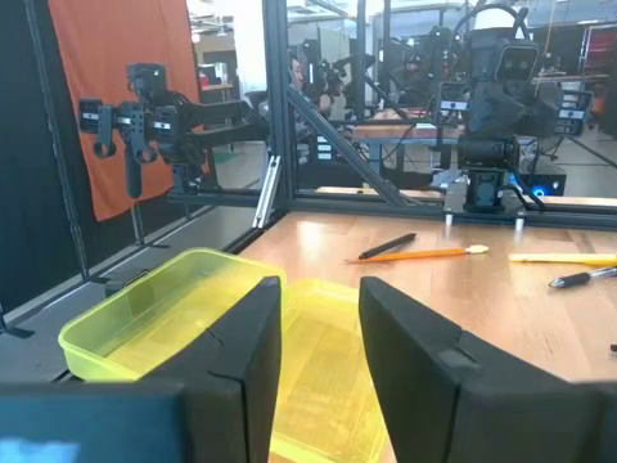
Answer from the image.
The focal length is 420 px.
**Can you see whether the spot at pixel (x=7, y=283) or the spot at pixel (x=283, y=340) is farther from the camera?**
spot at pixel (x=7, y=283)

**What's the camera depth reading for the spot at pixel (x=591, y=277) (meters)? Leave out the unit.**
0.52

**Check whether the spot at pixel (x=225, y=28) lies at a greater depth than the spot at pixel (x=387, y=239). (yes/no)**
yes

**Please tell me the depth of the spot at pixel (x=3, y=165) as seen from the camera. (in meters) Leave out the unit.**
2.08

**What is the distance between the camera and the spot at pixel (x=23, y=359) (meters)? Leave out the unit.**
1.97

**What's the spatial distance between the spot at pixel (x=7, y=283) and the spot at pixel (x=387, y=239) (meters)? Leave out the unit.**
2.35

